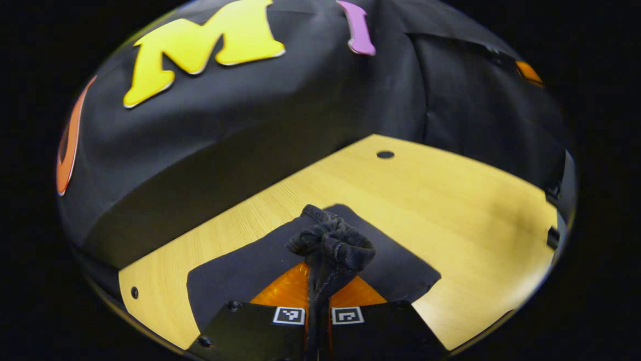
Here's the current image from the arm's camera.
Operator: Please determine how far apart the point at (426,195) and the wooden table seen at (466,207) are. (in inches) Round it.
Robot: The distance of the point at (426,195) from the wooden table seen at (466,207) is about 4 in.
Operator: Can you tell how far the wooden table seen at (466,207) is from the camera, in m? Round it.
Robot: The wooden table seen at (466,207) is at a depth of 0.25 m.
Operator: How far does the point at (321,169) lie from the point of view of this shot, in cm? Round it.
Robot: Relative to the camera, the point at (321,169) sits at a depth of 44 cm.
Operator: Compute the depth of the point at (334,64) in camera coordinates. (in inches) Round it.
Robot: Looking through the camera, the point at (334,64) is about 14 in away.
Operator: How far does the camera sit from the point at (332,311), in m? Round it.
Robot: The depth of the point at (332,311) is 0.06 m.
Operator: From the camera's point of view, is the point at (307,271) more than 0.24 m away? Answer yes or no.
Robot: No.
